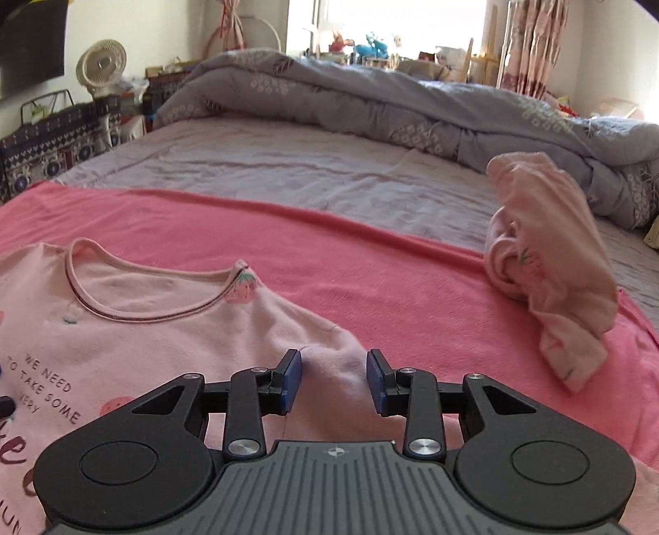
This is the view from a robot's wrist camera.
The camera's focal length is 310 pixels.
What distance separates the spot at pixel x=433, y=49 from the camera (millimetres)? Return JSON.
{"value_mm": 1794}

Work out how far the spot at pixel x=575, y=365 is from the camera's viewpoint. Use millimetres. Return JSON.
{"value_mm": 183}

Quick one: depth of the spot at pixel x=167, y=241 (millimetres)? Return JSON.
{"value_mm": 293}

